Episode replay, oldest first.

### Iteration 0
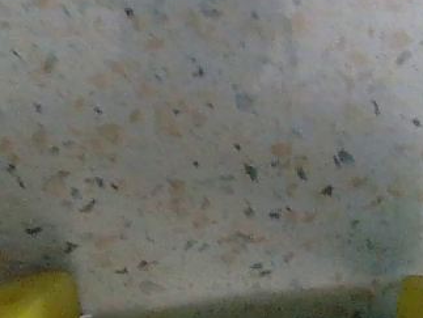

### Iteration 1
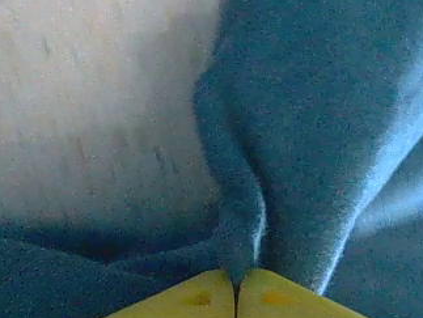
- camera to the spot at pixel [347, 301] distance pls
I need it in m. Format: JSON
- {"estimate_m": 0.147}

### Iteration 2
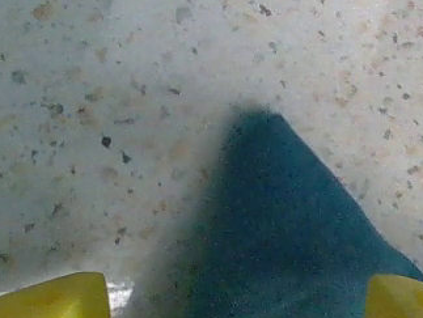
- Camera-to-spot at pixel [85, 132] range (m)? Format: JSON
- {"estimate_m": 0.097}
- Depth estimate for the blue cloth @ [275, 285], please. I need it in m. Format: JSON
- {"estimate_m": 0.106}
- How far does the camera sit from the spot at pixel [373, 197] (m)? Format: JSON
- {"estimate_m": 0.125}

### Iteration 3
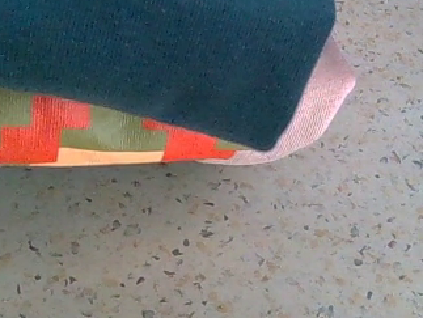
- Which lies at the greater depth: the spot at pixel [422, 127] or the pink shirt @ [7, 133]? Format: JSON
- {"estimate": "spot at pixel [422, 127]"}
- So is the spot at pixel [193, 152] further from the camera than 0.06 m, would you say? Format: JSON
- {"estimate": true}
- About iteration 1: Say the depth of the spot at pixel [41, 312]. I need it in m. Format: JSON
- {"estimate_m": 0.122}
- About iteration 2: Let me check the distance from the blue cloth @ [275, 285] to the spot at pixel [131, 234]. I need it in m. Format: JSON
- {"estimate_m": 0.031}
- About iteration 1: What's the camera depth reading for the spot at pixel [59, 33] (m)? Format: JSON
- {"estimate_m": 0.133}
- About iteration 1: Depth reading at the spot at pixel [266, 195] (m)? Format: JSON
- {"estimate_m": 0.128}
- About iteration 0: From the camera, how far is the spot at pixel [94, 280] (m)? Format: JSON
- {"estimate_m": 0.097}
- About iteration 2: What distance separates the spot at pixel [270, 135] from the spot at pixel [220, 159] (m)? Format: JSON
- {"estimate_m": 0.012}
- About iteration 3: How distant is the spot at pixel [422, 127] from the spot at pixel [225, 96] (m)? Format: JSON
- {"estimate_m": 0.149}
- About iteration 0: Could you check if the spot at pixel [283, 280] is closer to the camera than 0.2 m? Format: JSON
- {"estimate": true}
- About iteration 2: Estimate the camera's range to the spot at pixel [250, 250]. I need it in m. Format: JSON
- {"estimate_m": 0.105}
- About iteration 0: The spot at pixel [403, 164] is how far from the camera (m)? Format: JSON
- {"estimate_m": 0.092}
